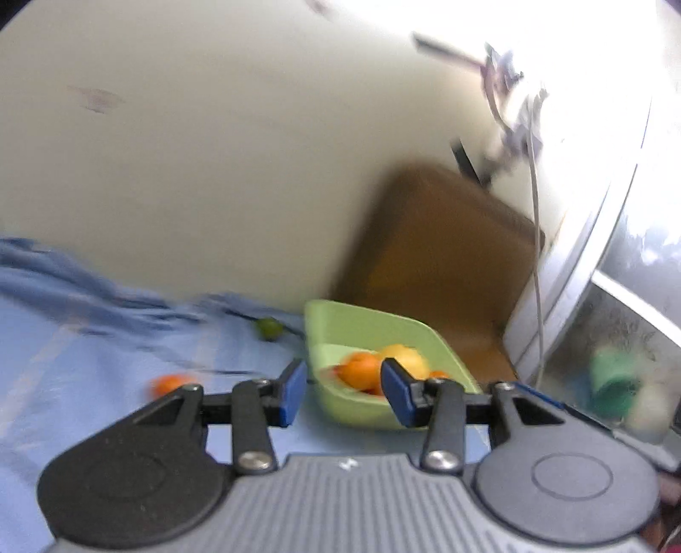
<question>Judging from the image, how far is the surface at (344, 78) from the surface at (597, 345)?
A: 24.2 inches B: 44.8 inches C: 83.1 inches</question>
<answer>A: 24.2 inches</answer>
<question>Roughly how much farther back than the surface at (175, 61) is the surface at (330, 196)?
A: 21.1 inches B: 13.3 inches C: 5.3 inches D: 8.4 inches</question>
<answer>C: 5.3 inches</answer>
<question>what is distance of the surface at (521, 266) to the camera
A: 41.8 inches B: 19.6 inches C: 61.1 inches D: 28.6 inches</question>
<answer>B: 19.6 inches</answer>
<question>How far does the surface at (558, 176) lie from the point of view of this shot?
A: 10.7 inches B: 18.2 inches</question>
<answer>B: 18.2 inches</answer>
